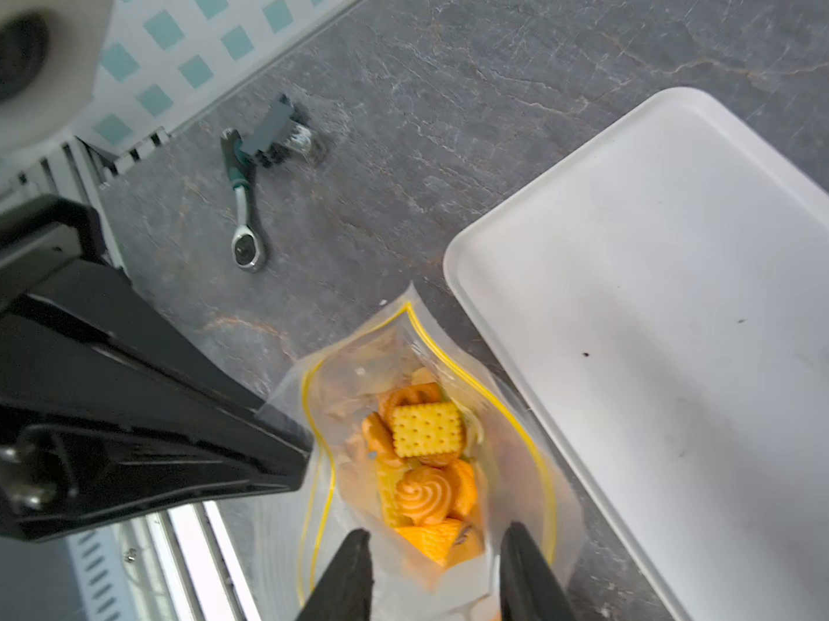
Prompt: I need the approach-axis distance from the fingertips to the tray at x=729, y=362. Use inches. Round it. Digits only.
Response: 7

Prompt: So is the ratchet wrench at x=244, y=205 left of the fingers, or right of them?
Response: left

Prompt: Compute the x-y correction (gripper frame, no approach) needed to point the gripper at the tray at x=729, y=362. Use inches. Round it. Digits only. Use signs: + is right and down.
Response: [9, 2]

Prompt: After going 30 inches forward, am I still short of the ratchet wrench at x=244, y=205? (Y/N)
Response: N

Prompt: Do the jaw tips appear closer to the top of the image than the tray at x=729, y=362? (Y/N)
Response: N

